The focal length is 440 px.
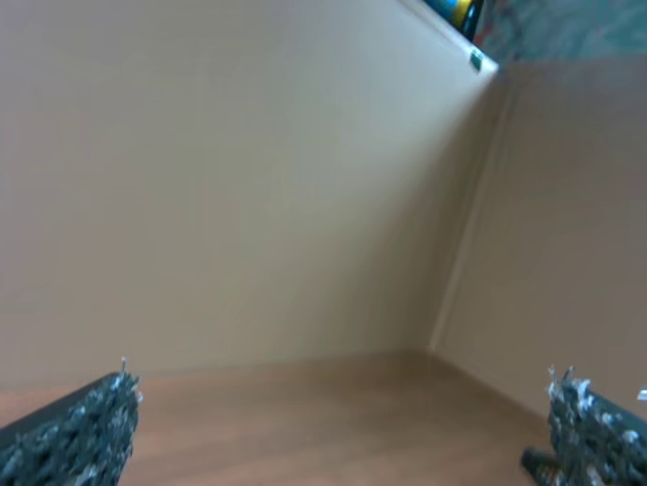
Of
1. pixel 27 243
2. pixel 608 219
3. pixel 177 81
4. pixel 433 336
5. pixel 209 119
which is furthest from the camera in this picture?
pixel 433 336

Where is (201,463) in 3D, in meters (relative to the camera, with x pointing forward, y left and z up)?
(0.540, 0.148, -0.270)

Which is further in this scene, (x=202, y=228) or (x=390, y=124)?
(x=390, y=124)

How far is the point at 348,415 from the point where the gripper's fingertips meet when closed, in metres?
0.69

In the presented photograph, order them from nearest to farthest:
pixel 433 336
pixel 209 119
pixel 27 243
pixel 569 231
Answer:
pixel 27 243 → pixel 209 119 → pixel 569 231 → pixel 433 336

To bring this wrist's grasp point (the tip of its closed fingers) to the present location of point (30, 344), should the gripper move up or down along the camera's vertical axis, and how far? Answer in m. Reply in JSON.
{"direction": "down", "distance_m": 0.100}

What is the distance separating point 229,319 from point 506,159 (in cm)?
73.3

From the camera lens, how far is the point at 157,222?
645 mm

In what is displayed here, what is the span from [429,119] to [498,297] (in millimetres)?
447

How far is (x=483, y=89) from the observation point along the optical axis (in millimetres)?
988

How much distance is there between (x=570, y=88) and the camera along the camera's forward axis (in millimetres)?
924

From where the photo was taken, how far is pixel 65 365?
628 millimetres

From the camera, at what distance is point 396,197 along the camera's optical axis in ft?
3.02

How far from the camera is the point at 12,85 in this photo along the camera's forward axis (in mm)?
505

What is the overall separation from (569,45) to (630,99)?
69.21 inches

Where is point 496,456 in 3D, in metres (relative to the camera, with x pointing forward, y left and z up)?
(0.716, -0.293, -0.361)

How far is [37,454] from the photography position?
0.07 m

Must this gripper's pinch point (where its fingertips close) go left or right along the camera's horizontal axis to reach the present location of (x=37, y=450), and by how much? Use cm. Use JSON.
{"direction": "left", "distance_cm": 4.8}

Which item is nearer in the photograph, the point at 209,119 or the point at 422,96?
the point at 209,119

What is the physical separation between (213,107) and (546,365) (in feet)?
2.74

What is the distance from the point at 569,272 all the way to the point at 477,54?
0.51 m

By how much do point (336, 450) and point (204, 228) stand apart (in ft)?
1.26

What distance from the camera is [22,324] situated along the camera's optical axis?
1.911ft

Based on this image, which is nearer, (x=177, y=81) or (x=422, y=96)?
(x=177, y=81)

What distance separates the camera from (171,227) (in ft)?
2.17

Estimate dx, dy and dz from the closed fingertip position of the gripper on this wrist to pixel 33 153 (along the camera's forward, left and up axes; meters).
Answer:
(0.440, 0.348, 0.140)

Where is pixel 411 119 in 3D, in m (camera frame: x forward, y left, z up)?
(0.880, -0.181, 0.251)
